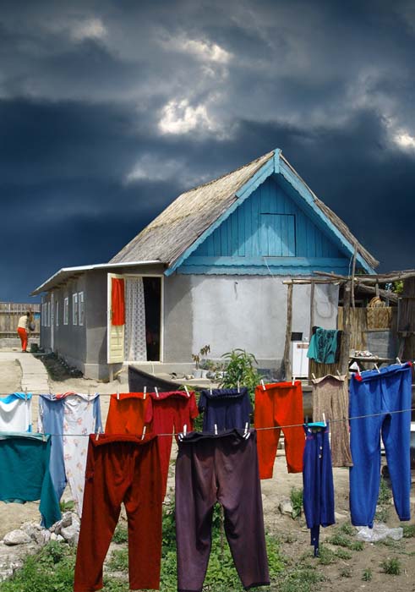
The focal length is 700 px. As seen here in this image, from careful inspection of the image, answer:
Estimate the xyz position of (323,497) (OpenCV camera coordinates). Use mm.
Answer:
(1106, 1925, 6688)

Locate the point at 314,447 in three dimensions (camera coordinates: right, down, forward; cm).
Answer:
(102, 145, 667)

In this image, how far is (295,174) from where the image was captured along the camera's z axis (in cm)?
1753

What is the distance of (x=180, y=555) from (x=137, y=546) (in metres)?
0.38

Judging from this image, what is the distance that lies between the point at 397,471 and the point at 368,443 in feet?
1.61

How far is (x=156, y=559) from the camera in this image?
5996 mm

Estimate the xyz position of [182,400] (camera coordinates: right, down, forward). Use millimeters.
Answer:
(-263, 1122, 7527)

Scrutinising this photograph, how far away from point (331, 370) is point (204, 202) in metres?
8.06

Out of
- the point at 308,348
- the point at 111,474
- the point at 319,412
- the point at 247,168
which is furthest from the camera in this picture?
the point at 247,168

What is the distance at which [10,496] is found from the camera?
657cm

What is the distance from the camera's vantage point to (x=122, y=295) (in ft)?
57.8

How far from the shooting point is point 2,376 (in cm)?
1917

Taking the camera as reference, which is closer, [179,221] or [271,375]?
[271,375]

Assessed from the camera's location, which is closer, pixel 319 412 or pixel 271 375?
pixel 319 412

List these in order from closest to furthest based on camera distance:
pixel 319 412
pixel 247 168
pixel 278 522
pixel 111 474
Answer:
1. pixel 111 474
2. pixel 319 412
3. pixel 278 522
4. pixel 247 168

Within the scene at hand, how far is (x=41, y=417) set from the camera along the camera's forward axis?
743 cm

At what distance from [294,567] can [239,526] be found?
201 cm

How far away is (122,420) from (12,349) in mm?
26396

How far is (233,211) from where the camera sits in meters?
17.6

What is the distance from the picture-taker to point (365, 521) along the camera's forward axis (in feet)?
22.9

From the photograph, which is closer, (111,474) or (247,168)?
(111,474)

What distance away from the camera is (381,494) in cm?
953

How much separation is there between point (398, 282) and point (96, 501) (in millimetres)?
20084
